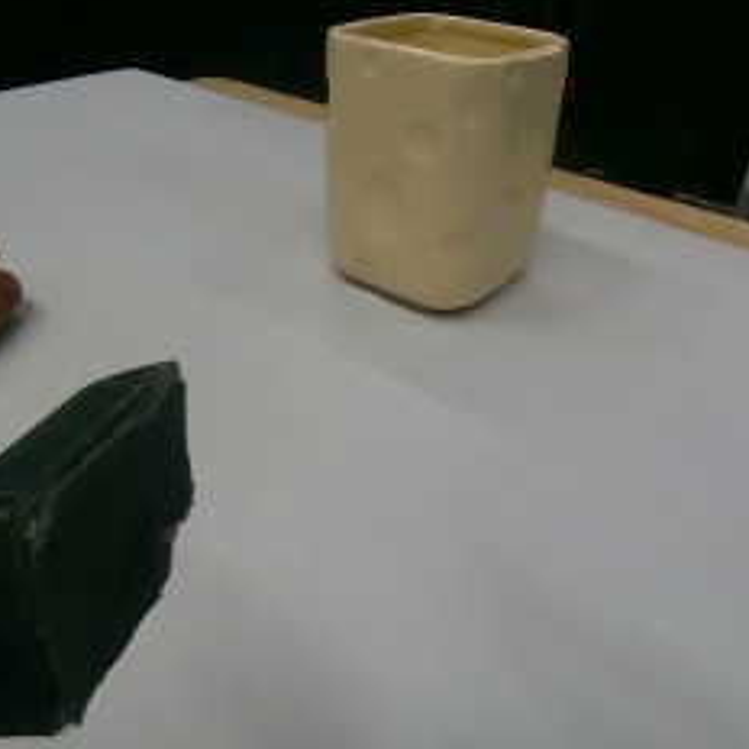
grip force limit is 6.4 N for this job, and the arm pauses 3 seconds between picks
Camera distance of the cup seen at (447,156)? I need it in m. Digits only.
0.270
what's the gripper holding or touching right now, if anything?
nothing that i can see
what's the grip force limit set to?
6.4 N
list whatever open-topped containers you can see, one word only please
cup
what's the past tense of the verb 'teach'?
taught
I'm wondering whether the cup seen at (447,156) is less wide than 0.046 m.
no
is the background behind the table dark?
yes, it's nearly black
